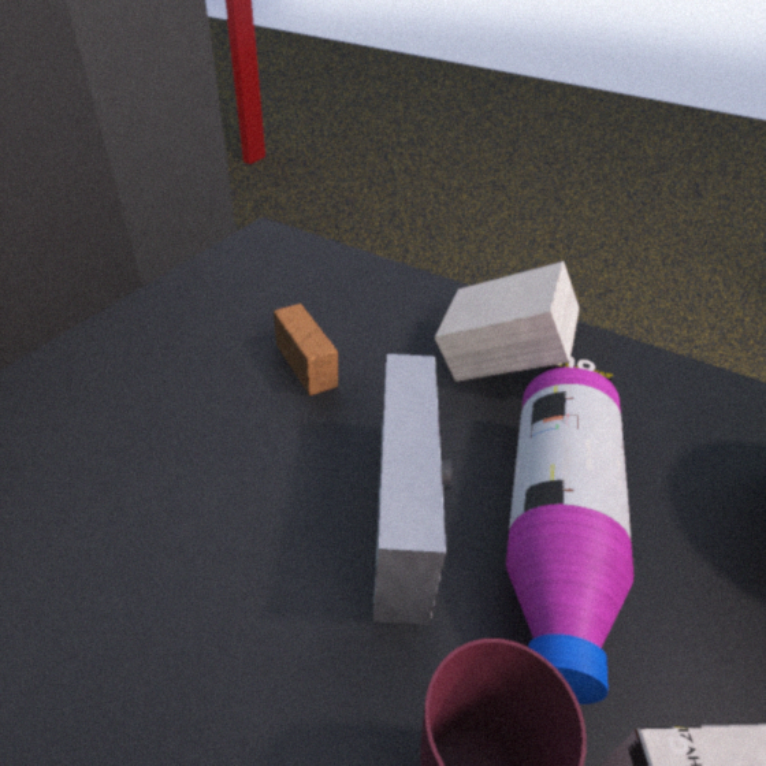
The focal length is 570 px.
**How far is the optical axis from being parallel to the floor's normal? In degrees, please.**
48°

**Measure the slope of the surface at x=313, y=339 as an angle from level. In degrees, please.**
0°

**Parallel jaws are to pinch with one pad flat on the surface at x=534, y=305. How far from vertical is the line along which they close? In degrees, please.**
30°

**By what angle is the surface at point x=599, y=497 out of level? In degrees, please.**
15°

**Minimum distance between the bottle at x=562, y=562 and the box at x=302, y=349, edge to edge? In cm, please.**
11.8 cm

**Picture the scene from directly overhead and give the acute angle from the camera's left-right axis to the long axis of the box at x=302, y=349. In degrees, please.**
61°

